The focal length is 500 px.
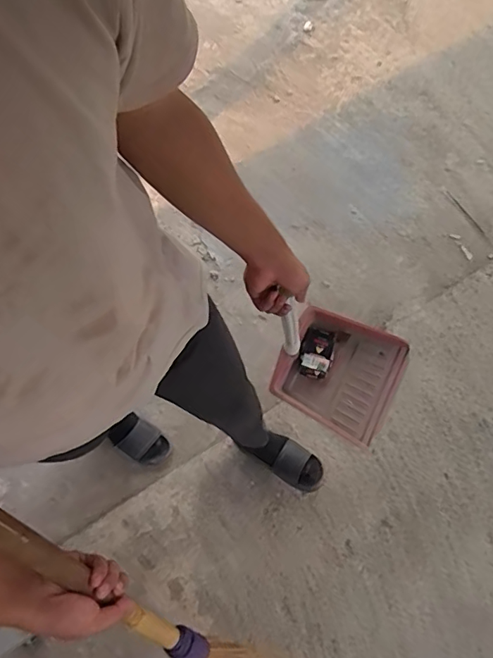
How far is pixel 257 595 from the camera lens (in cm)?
130.4

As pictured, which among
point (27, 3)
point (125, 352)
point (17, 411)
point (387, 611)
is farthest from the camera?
point (387, 611)

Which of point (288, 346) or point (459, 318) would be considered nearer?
point (288, 346)

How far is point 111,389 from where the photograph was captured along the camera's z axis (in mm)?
486

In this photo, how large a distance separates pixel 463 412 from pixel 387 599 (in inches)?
21.72

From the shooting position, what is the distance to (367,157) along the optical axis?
1.735m

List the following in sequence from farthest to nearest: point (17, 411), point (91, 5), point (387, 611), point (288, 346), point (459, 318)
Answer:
1. point (459, 318)
2. point (387, 611)
3. point (288, 346)
4. point (17, 411)
5. point (91, 5)

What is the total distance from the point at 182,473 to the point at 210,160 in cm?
105.5

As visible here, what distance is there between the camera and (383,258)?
1.617 metres

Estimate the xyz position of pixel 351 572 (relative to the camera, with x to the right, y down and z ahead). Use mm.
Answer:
(278, 643, 1324)

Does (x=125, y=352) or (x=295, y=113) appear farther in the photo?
(x=295, y=113)

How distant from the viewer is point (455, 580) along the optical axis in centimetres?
131.7

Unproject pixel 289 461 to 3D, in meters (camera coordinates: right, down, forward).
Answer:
(0.115, 0.350, 1.328)

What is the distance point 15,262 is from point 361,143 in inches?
66.29

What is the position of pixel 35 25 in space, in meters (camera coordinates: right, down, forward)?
(-0.089, -0.127, 0.211)

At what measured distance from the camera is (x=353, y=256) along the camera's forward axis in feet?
5.317

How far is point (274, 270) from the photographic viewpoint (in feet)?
2.201

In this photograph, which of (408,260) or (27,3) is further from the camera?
(408,260)

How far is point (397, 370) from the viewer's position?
115.7cm

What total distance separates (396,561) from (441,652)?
0.746ft

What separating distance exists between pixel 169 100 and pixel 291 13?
1.791m

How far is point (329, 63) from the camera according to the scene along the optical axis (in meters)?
1.851

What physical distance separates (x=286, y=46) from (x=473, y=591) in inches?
75.63
